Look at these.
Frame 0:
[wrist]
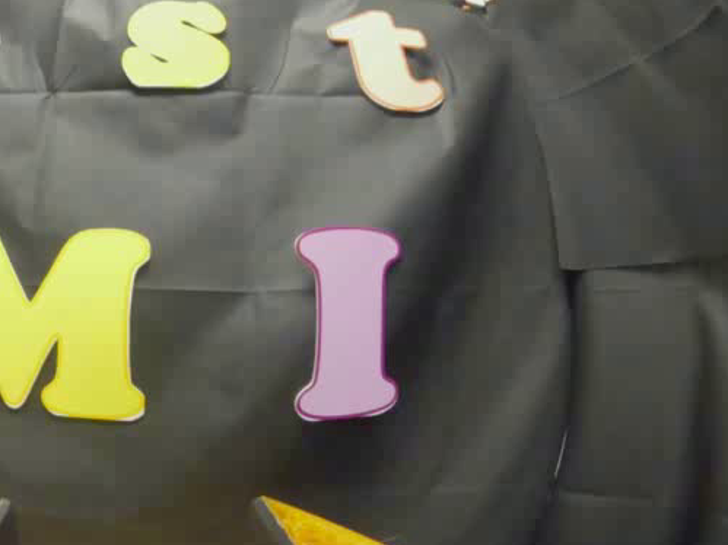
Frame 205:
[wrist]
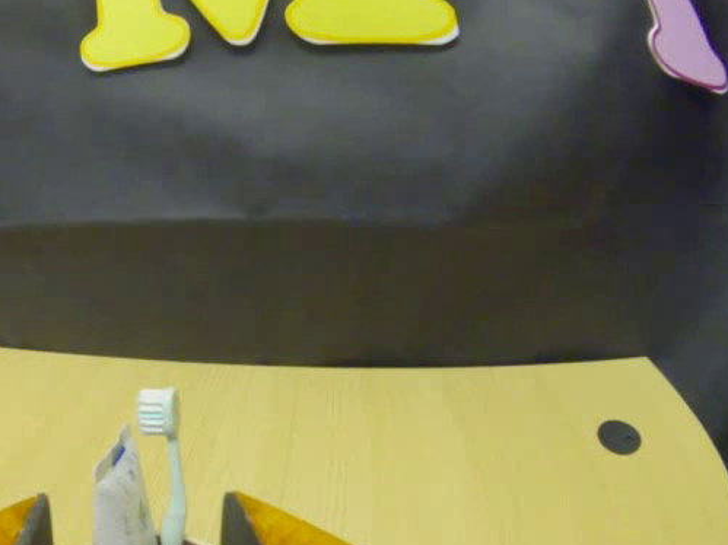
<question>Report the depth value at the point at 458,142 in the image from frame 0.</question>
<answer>about 78 centimeters</answer>
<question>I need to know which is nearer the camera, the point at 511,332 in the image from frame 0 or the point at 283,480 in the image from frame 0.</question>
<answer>the point at 283,480 in the image from frame 0</answer>
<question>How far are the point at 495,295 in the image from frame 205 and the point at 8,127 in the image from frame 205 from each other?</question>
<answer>about 60 centimeters</answer>
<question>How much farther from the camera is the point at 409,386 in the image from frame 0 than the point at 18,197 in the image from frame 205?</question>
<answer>27 centimeters</answer>
